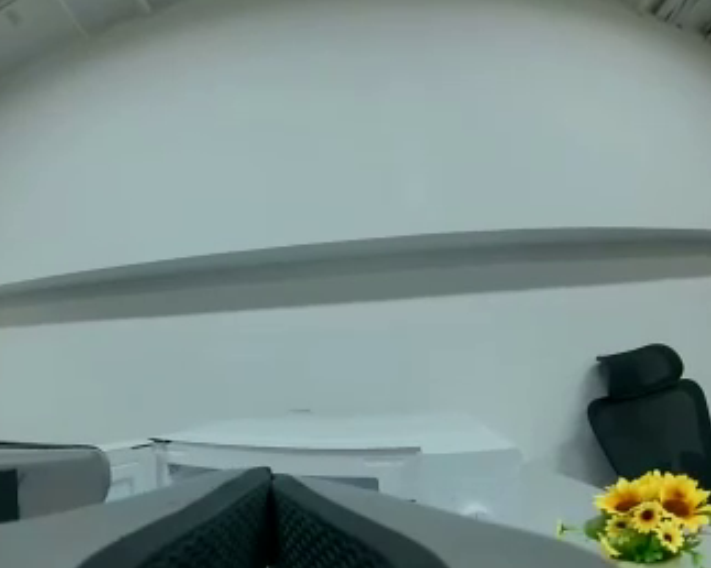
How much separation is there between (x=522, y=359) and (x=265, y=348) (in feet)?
2.830

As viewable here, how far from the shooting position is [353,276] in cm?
112.0

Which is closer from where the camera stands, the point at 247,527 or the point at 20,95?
the point at 247,527

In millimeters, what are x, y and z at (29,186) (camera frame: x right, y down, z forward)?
(-1421, -484, 1023)

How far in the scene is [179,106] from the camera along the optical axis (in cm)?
113.6

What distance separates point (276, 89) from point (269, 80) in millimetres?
62

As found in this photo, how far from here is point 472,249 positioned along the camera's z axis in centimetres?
116.1

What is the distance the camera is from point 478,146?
1.128m

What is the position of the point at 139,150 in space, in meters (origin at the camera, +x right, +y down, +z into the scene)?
(-0.810, -0.541, 1.073)

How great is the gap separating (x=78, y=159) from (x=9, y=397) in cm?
110.2

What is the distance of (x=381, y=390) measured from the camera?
3.383ft

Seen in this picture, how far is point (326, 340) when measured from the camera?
1061mm

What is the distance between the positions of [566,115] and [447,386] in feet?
3.771

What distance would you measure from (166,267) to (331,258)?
0.568 meters

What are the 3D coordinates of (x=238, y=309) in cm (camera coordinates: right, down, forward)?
(-39.1, 8.4, 106.7)

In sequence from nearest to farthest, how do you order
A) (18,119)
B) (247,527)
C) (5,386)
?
(247,527), (5,386), (18,119)

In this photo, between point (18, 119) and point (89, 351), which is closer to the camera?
point (89, 351)

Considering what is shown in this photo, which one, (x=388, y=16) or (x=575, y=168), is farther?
(x=388, y=16)

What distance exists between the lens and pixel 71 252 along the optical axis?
0.947m

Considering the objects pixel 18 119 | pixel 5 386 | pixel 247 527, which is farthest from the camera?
pixel 18 119

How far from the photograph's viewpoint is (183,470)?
0.378 m

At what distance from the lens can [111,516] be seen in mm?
55

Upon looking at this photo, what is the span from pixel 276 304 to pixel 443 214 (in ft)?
1.998
